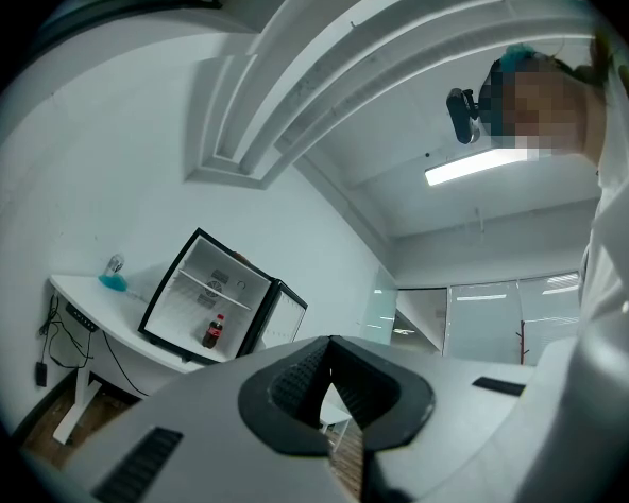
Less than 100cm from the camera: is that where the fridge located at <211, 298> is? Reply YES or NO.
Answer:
YES
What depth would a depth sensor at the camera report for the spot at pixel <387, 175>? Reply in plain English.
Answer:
The camera is separated from the spot at pixel <387, 175> by 214cm.
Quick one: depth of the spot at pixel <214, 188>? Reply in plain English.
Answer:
The camera is separated from the spot at pixel <214, 188> by 111cm.
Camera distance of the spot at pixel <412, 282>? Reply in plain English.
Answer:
The depth of the spot at pixel <412, 282> is 254cm.
